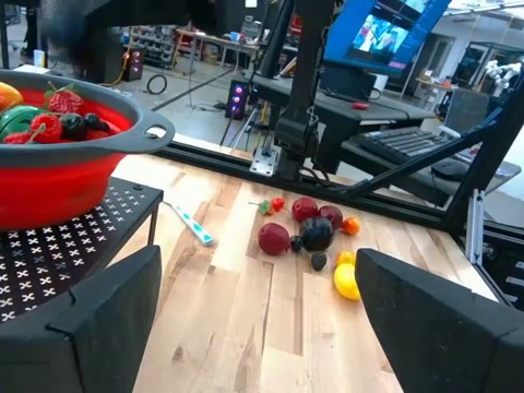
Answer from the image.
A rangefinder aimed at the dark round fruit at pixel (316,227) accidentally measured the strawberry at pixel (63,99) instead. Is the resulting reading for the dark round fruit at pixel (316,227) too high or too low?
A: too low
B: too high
A: too low

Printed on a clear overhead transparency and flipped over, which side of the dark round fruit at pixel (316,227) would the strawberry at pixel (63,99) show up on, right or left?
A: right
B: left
A: right

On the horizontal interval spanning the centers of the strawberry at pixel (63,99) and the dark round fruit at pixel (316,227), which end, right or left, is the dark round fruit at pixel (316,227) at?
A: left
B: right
B: right

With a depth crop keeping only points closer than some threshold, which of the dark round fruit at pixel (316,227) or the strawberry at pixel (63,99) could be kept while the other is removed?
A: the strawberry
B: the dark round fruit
A: the strawberry

